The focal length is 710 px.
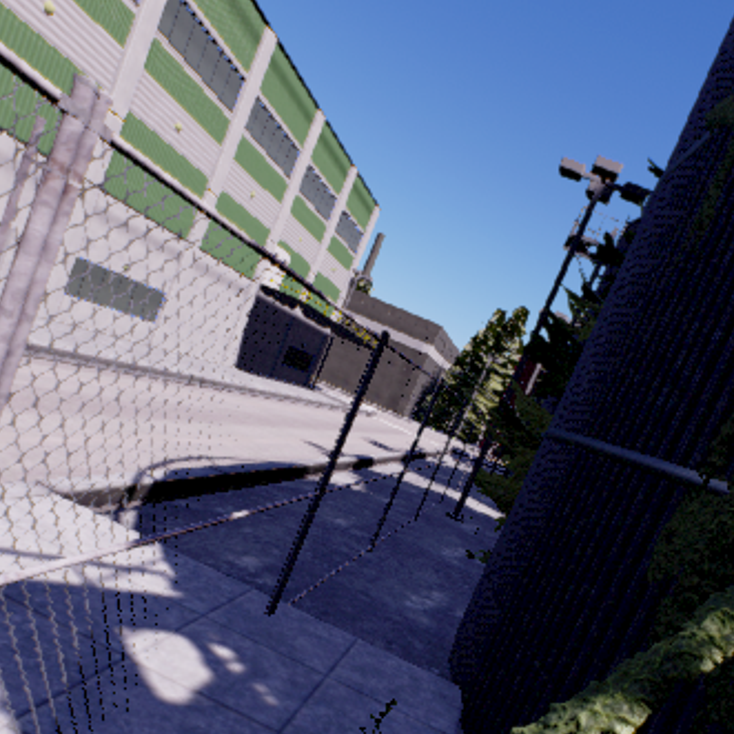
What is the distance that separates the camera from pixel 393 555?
1215cm

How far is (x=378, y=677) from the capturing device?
6316 millimetres

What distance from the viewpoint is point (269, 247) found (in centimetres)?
4261

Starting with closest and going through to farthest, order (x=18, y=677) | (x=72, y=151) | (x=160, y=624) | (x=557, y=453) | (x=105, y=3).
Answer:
1. (x=72, y=151)
2. (x=18, y=677)
3. (x=160, y=624)
4. (x=557, y=453)
5. (x=105, y=3)

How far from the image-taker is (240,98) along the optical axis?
34828 mm

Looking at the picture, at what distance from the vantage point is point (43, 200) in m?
2.22

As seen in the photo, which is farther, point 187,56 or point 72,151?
point 187,56

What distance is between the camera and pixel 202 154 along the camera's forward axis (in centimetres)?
3361

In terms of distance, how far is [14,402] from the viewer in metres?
12.9

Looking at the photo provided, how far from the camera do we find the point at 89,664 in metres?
4.74

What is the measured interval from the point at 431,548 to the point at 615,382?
8500mm

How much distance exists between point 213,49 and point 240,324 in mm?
14870

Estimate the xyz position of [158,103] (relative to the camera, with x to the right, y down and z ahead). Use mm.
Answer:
(-7766, -9547, 29673)

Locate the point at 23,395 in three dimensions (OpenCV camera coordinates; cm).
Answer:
(-632, 68, 1367)

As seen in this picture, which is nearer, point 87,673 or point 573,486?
point 87,673

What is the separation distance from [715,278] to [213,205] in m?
32.1

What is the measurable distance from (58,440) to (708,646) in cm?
1060

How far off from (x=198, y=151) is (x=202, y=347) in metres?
10.6

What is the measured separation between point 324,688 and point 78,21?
24.6 metres

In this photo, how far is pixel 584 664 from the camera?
4.82 metres

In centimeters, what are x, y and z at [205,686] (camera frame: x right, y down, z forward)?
(-120, 238, 500)

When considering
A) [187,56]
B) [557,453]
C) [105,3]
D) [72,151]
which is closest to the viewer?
[72,151]

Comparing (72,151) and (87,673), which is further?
(87,673)
